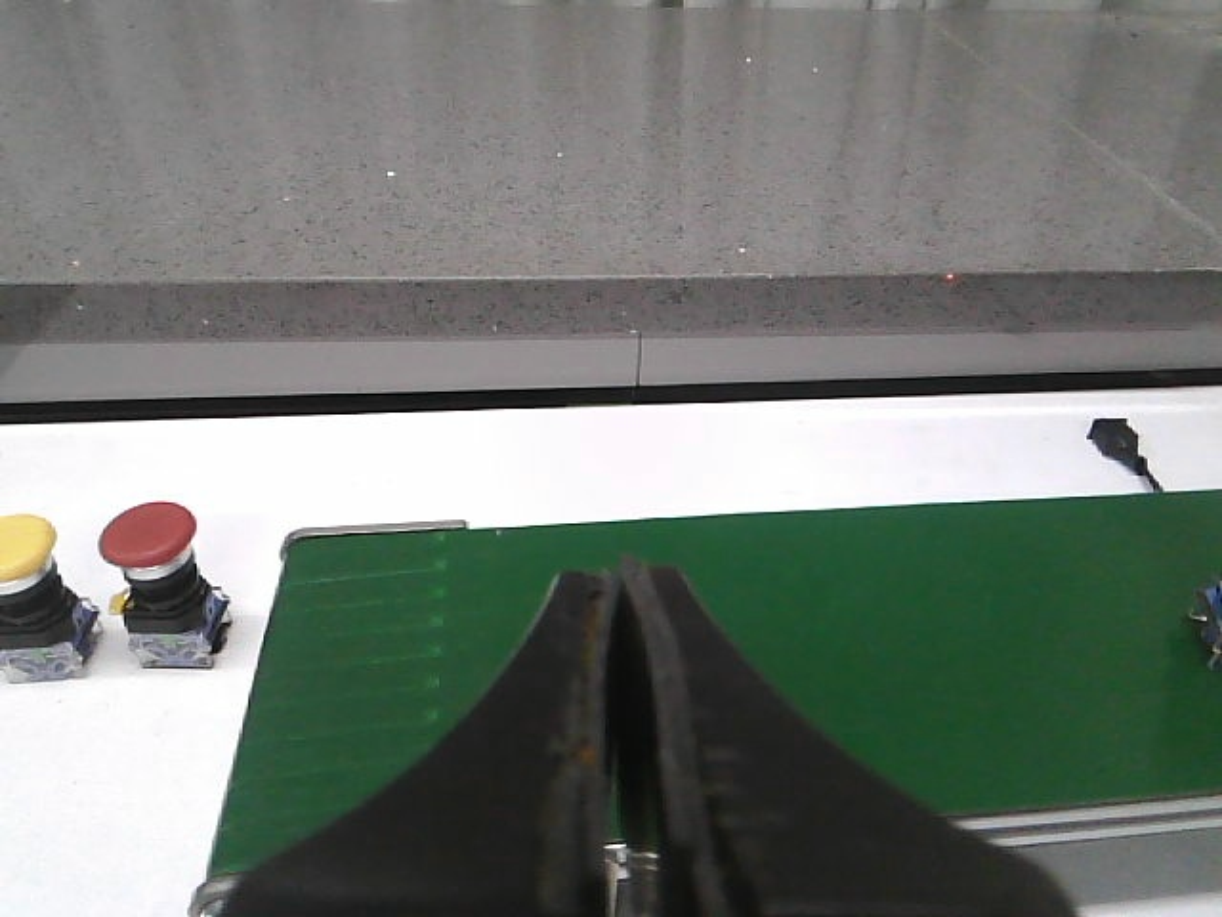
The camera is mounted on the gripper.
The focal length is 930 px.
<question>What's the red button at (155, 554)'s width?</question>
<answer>3.7 cm</answer>
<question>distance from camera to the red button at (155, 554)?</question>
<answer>39.2 cm</answer>
